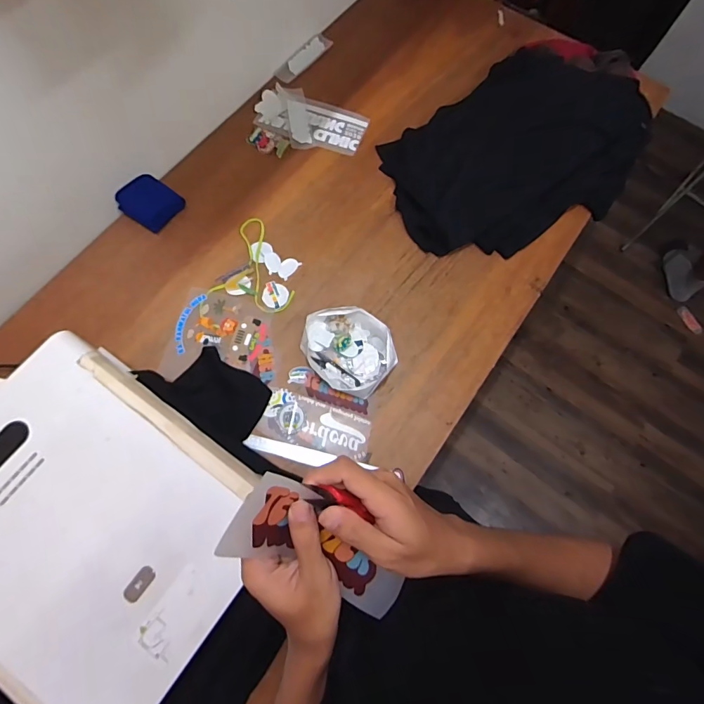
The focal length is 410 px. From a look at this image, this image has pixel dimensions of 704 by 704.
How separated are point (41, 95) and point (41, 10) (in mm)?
134

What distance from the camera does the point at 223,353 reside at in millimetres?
874

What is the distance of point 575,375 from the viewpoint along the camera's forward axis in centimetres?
172.9

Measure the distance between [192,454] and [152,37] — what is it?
843 millimetres

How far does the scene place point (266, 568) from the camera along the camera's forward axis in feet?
0.968

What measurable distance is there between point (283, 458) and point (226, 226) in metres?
0.556

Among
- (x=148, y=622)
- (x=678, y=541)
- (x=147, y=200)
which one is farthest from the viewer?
(x=678, y=541)

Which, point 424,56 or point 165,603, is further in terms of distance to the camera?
point 424,56

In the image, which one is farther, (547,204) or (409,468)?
(547,204)

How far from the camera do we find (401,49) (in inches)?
46.18

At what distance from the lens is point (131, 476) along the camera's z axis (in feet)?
2.028

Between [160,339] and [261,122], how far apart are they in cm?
62.8

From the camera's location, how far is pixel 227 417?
2.700ft

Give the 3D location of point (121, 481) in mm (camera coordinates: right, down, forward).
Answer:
(-346, 195, 616)

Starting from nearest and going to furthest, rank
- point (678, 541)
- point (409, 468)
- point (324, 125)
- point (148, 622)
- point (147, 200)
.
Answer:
point (148, 622), point (409, 468), point (147, 200), point (324, 125), point (678, 541)

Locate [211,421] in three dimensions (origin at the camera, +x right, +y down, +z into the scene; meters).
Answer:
(-0.277, 0.138, 0.811)

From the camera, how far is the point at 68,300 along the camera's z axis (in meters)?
0.907

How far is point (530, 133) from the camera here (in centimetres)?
97.9

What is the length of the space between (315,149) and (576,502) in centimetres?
155.5

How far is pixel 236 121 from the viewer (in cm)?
107.0

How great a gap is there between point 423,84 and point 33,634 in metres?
1.402

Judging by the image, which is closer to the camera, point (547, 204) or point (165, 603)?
point (165, 603)

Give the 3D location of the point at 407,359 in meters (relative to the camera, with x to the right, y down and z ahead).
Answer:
(0.118, 0.016, 0.881)
